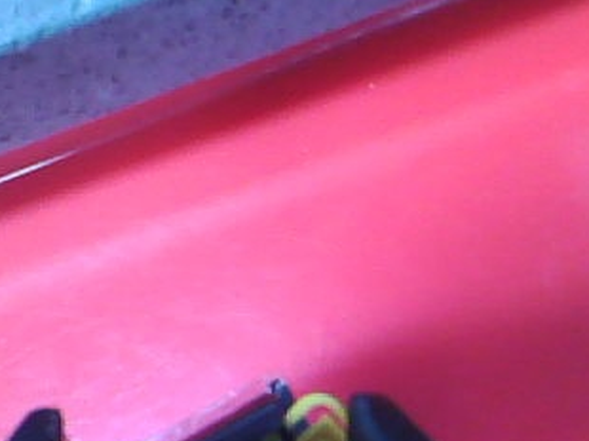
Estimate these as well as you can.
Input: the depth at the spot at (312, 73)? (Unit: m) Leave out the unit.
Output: 0.226
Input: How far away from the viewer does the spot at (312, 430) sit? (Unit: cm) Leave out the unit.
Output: 15.5
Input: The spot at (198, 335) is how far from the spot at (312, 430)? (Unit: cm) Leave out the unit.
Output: 6.3
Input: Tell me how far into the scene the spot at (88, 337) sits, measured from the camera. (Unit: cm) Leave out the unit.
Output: 21.3
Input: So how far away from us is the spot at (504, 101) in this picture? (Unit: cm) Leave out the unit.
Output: 22.4
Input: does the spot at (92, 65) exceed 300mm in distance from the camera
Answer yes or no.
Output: no
